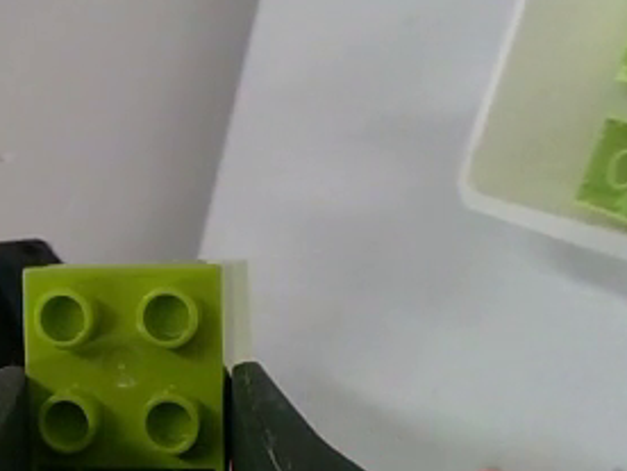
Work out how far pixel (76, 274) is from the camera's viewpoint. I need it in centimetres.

14 cm

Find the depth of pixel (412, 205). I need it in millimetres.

466 mm

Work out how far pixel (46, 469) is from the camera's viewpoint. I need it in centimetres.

13 cm

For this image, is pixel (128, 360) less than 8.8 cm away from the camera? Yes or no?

no

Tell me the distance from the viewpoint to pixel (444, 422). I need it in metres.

0.40 m

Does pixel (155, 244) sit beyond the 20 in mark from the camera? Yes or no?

yes

